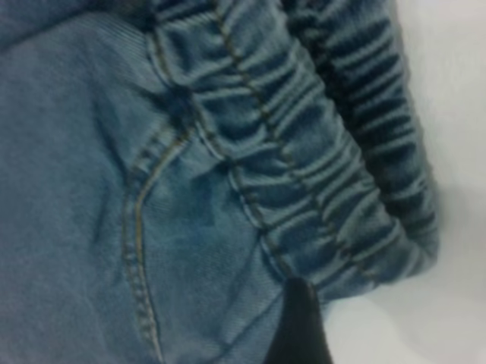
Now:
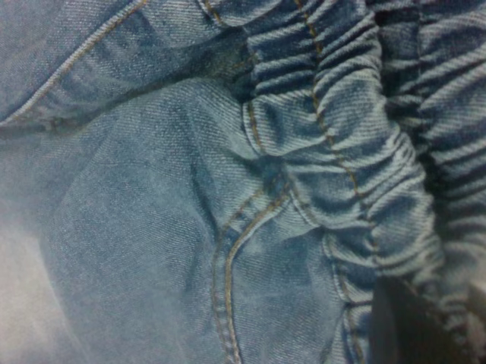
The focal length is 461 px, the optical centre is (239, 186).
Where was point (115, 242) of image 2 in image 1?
[17, 201]
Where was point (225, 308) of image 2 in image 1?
[136, 255]
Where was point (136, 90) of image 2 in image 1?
[31, 31]
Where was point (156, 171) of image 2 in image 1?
[55, 114]
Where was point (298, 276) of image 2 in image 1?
[208, 212]
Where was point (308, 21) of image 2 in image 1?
out of view
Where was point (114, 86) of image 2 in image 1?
[7, 27]
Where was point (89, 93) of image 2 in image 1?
out of view
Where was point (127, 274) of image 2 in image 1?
[33, 236]
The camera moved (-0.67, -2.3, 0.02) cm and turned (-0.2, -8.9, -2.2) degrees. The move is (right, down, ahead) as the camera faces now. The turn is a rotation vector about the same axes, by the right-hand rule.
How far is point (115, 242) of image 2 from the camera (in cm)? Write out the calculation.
In image 1: (17, 201)
Lens distortion: small
With the camera's turn undone = (17, 201) rotated by (0.2, 8.9, 2.2) degrees = (99, 192)
Disparity in y = 192 - 242 = -50 px
Pixels from centre = 192 - 186 = 6 px
Depth = (focal length · move down - pixels from centre · move ahead) / disparity = (461 · (-2.3) - 6 · 0.02) / (-50) = (-1060.3 - 0.12) / (-50) = -1060.42 / (-50) = 21.2 cm
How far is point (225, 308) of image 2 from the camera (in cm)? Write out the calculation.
In image 1: (136, 255)
Lens distortion: small
With the camera's turn undone = (136, 255) rotated by (0.2, 8.9, 2.2) degrees = (207, 249)
Disparity in y = 249 - 308 = -59 px
Pixels from centre = 249 - 186 = 63 px
Depth = (focal length · move down - pixels from centre · move ahead) / disparity = (461 · (-2.3) - 63 · 0.02) / (-59) = (-1060.3 - 1.26) / (-59) = -1061.56 / (-59) = 18.0 cm
